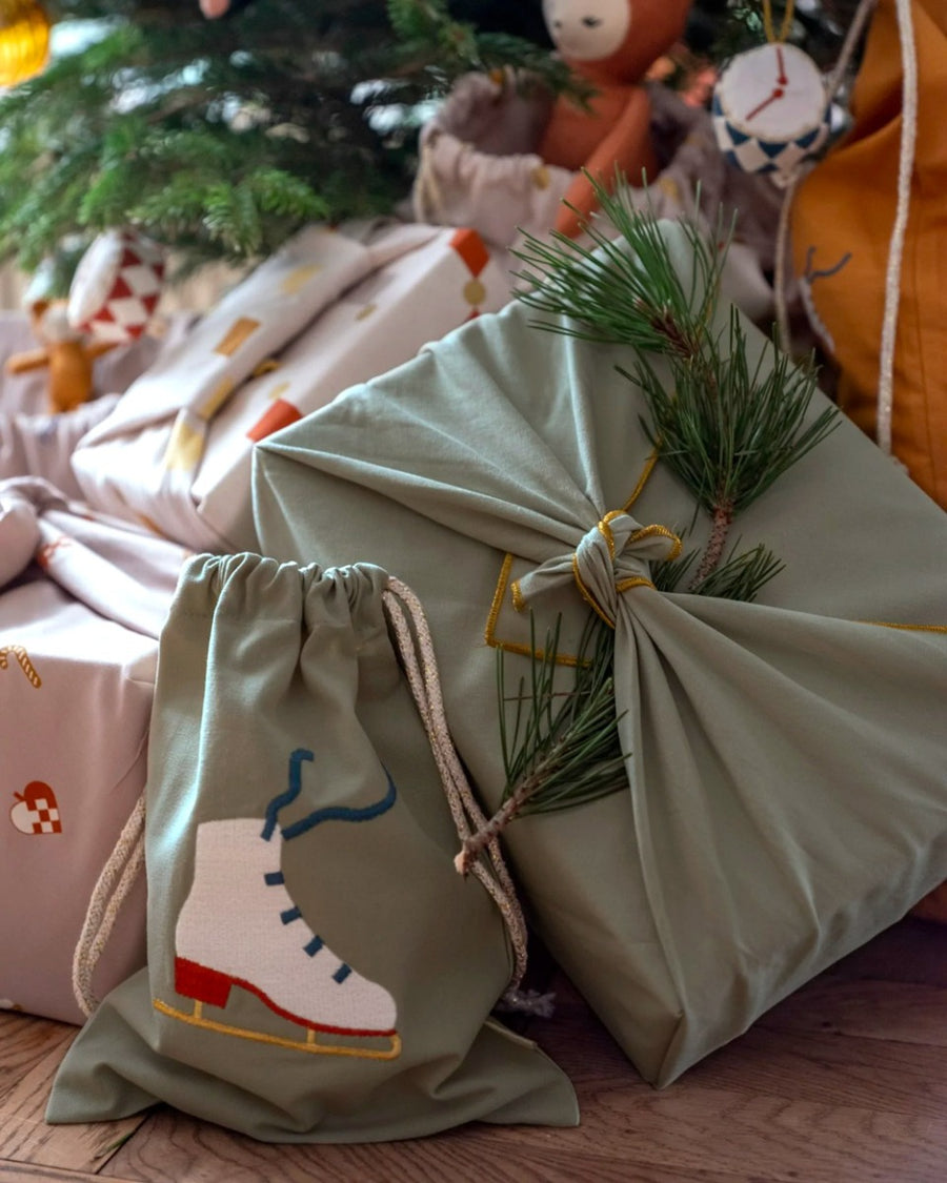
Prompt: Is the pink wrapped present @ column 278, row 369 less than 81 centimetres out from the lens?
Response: Nope

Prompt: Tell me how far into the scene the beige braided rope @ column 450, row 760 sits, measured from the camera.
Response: Around 87.6 centimetres

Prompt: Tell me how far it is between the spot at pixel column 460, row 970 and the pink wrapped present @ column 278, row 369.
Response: Around 42.4 centimetres

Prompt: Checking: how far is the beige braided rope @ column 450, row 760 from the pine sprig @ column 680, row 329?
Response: Around 25.6 centimetres

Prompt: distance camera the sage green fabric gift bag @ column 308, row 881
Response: Around 83.9 centimetres

